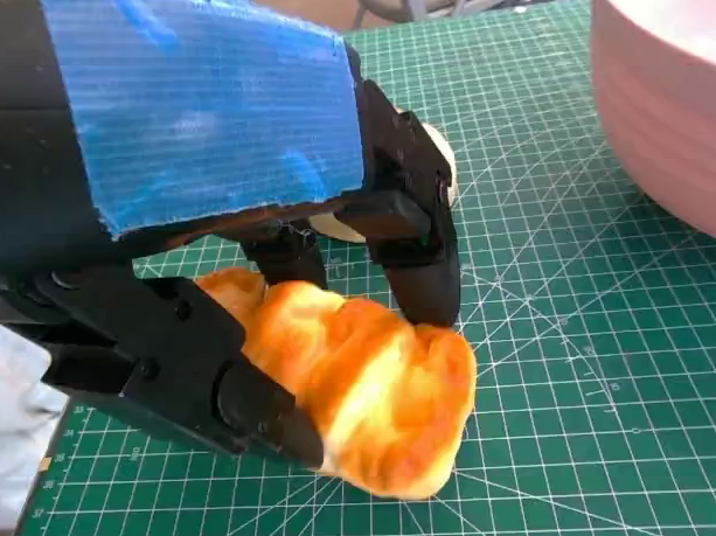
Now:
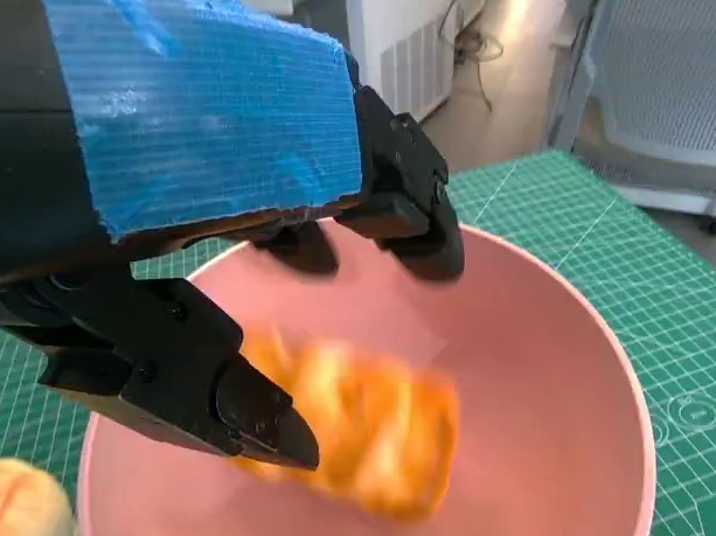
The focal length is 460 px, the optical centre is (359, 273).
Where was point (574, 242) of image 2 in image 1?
out of view
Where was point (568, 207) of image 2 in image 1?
out of view
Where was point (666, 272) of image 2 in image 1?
out of view
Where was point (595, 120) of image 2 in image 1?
out of view
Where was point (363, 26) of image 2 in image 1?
out of view
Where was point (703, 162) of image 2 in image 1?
out of view
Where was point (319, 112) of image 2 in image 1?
moved
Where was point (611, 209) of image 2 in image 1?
out of view
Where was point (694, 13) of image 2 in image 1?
out of view
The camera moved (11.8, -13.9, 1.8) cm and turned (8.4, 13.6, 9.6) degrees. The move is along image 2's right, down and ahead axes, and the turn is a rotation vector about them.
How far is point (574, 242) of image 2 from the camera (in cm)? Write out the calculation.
Match in image 1: out of view, so can't triangulate
Estimated depth ≈ 35.0 cm
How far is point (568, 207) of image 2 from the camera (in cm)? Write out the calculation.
Match in image 1: out of view, so can't triangulate
Estimated depth ≈ 38.1 cm
